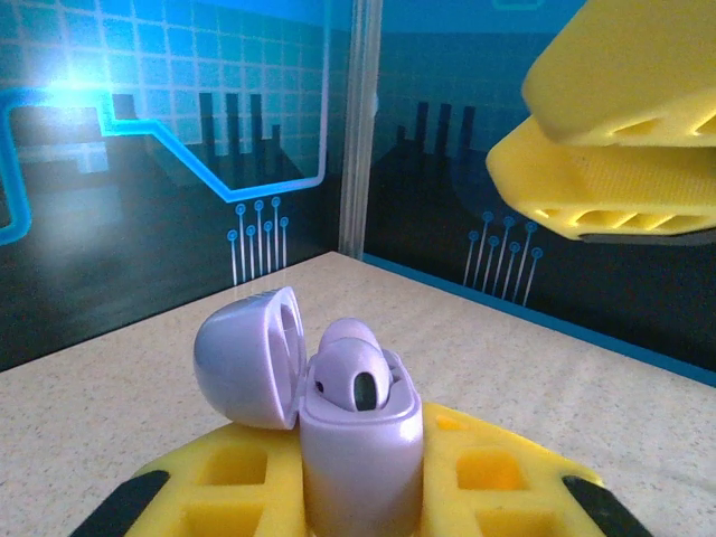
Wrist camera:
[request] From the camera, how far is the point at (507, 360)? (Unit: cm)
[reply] Looks like 56.6 centimeters.
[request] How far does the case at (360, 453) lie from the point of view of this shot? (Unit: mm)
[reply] 62 millimeters from the camera.
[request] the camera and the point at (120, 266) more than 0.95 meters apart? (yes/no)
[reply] no
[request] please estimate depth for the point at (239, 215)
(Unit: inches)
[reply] I'd say 27.0 inches.
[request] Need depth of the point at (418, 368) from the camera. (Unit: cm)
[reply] Looks like 54.0 centimeters.
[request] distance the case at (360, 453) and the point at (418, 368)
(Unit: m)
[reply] The distance is about 0.494 meters.
